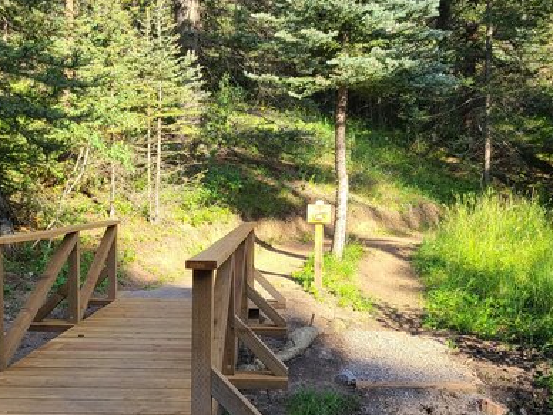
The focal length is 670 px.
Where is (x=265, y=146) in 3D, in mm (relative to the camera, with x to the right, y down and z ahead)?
(-284, -1521, 17328)

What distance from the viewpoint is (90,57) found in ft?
31.5

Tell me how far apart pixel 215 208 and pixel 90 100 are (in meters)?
5.18

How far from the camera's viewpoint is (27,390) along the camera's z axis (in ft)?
16.0

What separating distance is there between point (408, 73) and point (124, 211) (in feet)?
20.0

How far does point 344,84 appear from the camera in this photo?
1253 centimetres

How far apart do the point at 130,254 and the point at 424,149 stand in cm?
1331

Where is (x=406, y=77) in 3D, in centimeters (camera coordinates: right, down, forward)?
(238, -234, 1271)

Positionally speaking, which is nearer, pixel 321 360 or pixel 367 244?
pixel 321 360

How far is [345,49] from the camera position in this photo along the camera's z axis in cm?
1240

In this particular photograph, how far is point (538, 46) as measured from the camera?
1879 centimetres

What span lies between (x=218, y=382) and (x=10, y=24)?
719 centimetres

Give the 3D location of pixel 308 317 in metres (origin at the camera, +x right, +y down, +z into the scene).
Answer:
(0.46, 1.58, 9.50)

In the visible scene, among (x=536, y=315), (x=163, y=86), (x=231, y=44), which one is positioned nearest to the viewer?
(x=536, y=315)

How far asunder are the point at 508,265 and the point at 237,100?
8.50 m

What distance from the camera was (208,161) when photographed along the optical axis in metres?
17.0

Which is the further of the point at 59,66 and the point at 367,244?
the point at 367,244

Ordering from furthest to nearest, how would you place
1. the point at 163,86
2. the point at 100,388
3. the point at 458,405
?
1. the point at 163,86
2. the point at 458,405
3. the point at 100,388

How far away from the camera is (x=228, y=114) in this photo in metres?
15.8

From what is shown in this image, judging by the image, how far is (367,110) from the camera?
25928 mm

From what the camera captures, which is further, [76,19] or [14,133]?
[76,19]

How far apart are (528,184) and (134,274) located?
13.1 meters

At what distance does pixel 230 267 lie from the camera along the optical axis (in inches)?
186
